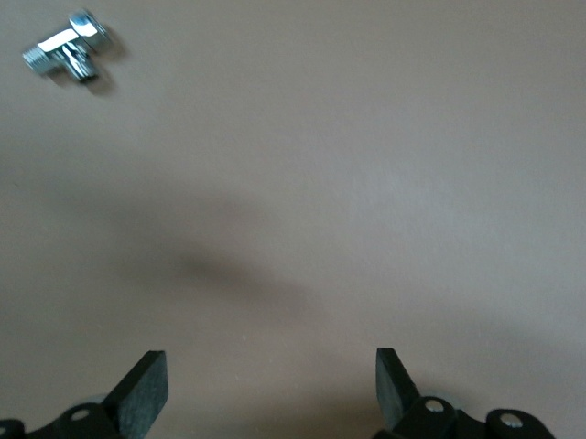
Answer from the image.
The off-center distance of the metal fitting at column 68, row 48 from the gripper centerline is 152 mm to the left.
The distance from the camera to the metal fitting at column 68, row 48 is 251 mm.
